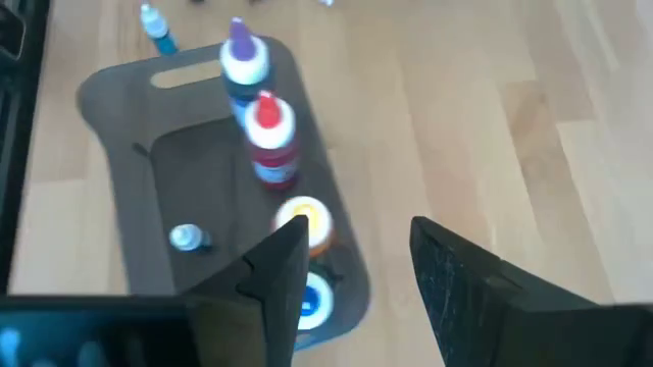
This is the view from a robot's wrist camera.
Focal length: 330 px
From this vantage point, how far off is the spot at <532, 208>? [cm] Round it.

29 cm

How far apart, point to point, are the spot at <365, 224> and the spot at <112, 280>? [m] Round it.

0.20 m

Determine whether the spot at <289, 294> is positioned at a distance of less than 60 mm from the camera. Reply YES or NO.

NO

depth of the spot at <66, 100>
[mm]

283 mm

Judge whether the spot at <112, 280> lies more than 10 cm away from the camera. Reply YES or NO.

YES

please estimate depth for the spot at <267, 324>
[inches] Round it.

3 in

